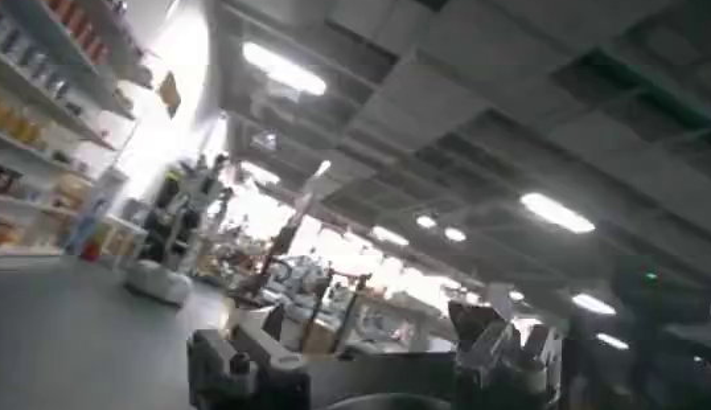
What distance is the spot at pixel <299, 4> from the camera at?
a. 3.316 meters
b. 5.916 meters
b.
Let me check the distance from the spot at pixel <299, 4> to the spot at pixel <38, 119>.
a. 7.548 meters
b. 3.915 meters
b.
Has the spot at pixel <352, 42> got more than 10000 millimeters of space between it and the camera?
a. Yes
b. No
b.
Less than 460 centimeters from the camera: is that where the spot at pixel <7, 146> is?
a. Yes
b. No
a.
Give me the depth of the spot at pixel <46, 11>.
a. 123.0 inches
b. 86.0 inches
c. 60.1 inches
b.
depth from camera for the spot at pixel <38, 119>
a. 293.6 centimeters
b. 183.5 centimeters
a.
